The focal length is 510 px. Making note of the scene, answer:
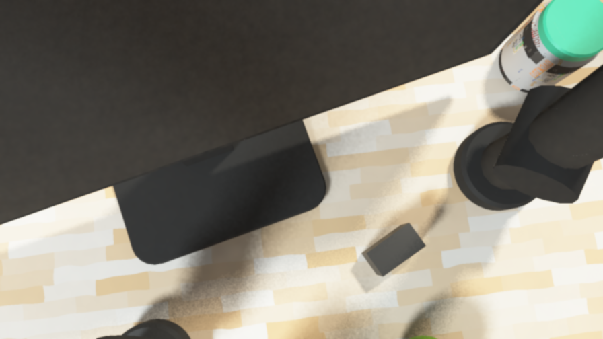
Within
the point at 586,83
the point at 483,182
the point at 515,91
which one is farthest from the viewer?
the point at 515,91

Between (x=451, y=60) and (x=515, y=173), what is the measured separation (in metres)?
0.12

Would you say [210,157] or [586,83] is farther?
[210,157]

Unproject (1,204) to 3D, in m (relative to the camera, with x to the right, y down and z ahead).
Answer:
(-0.244, 0.028, 0.416)

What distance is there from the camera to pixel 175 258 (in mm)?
548

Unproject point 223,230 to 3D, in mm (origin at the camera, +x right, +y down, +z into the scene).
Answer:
(-84, 65, 549)

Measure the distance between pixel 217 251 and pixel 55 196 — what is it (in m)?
0.17

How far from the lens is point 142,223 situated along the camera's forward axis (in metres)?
0.55

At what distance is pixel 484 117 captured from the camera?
58.1 cm

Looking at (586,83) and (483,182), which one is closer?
(586,83)

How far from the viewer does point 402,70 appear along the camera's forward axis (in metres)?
0.45

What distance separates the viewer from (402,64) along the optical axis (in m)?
0.43

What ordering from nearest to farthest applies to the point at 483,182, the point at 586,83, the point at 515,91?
the point at 586,83
the point at 483,182
the point at 515,91

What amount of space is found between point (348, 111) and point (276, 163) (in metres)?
0.10

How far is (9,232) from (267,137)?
11.76 inches

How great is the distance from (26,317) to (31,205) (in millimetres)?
164

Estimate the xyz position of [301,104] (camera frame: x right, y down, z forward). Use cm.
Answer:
(0.0, -5.6, 44.5)

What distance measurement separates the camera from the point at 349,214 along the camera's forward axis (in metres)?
0.56

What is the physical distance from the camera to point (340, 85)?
0.43m

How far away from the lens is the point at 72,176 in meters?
0.41

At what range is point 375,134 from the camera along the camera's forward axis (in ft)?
1.89

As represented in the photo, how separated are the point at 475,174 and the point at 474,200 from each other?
31mm
